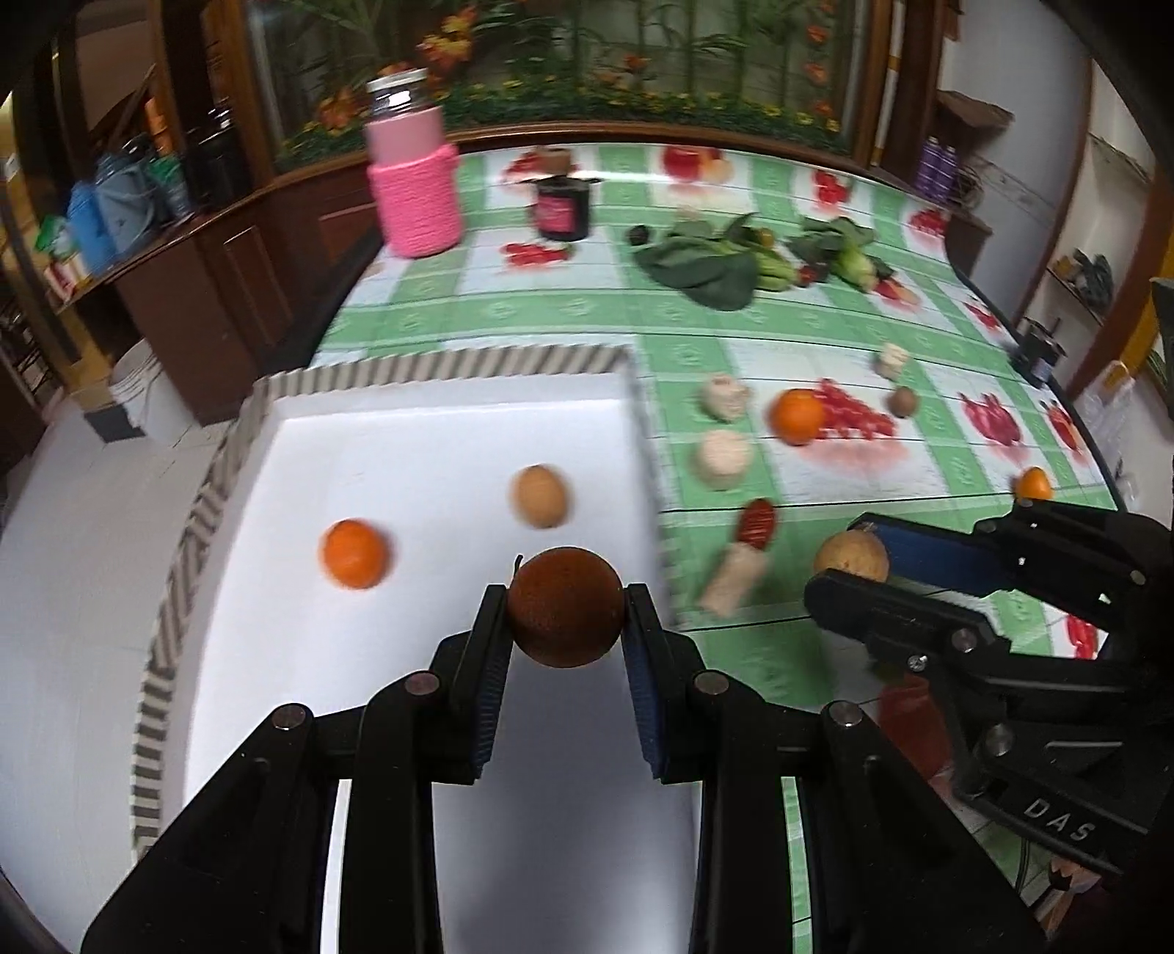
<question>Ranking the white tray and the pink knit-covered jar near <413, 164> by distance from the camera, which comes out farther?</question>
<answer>The pink knit-covered jar lies farther out.</answer>
